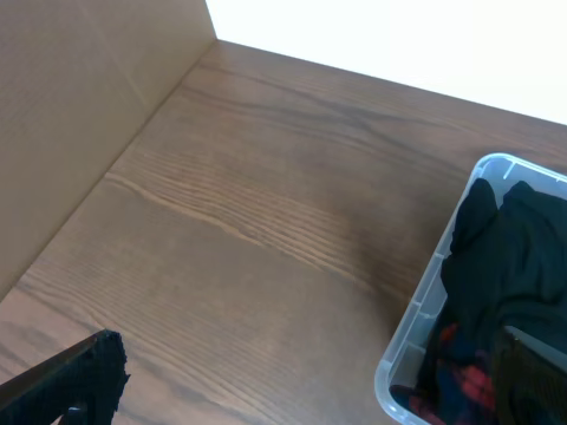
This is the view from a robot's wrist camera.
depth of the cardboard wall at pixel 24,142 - 479 mm
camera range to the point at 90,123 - 554 mm
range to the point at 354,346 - 438 mm
